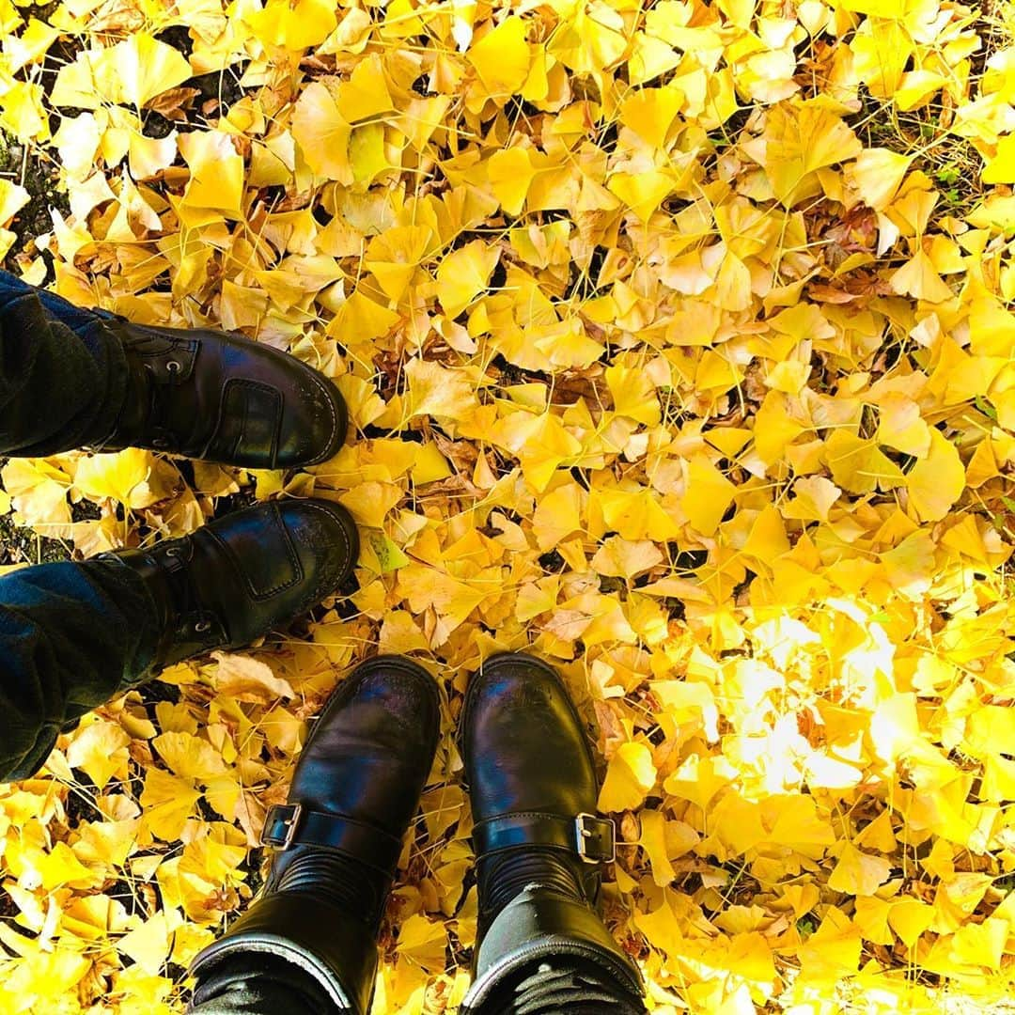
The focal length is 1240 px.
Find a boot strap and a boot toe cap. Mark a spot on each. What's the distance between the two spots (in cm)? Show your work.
Boot strap: at (549, 834), depth ≈ 96.4 cm
Boot toe cap: at (372, 745), depth ≈ 99.5 cm
Gap across the image ≈ 15.4 cm
Depth gap = 99.5 − 96.4 = 3.1 cm
Distance = √(gap across the image² + depth gap²) = √(15.4² + 3.1²) = 15.7 cm
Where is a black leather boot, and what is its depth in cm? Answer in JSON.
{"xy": [242, 573], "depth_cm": 99.0}
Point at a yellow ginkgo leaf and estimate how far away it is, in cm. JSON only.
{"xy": [322, 133], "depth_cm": 96.5}
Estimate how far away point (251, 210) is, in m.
1.003
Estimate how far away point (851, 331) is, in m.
0.970
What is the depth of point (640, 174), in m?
0.956
